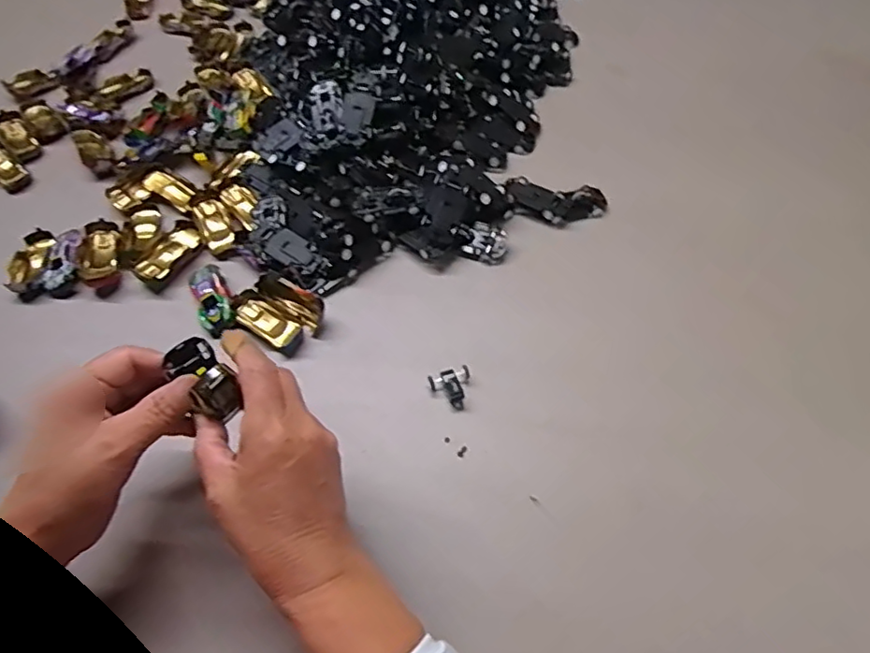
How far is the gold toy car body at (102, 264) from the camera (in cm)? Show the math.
Opposite edges: (99, 219), (100, 298)
True size ~ 7.0 cm
Size in the image = sqrt((100 - 99)**2 + (298 - 219)**2) = 79 px
Focal length ~ 610 px
Distance = focal length * true size / size in the image = 610 * 7.0 / 79 = 54.1 cm
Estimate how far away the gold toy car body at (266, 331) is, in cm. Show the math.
Opposite edges: (236, 305), (300, 347)
True size ~ 6.2 cm
Size in the image = sqrt((300 - 236)**2 + (347 - 305)**2) = 77 px
Distance = focal length * true size / size in the image = 610 * 6.2 / 77 = 49.1 cm
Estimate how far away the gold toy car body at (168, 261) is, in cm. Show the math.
Opposite edges: (142, 283), (197, 228)
True size ~ 6.8 cm
Size in the image = sqrt((197 - 142)**2 + (283 - 228)**2) = 78 px
Distance = focal length * true size / size in the image = 610 * 6.8 / 78 = 53.2 cm
